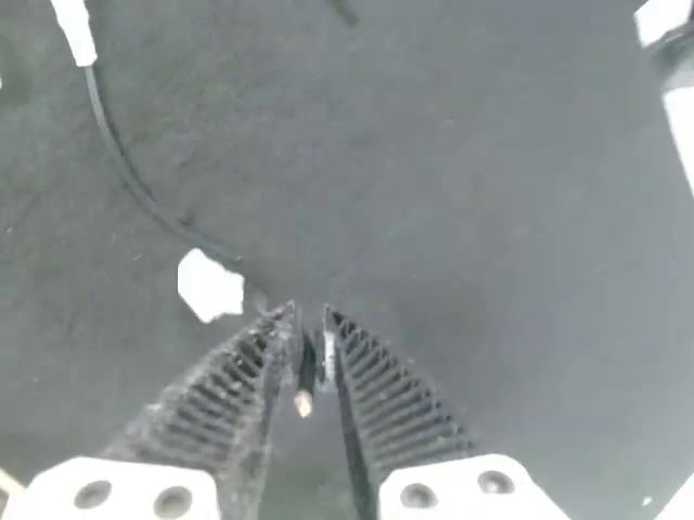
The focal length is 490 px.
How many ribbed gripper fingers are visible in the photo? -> There are two ribbed gripper fingers visible.
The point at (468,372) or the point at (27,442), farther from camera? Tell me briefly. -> I think the point at (468,372).
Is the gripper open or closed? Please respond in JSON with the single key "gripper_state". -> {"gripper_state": "closed"}
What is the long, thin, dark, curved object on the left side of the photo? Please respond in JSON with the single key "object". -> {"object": "cable"}
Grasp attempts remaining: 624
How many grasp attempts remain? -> There are 624 grasp attempts remaining.
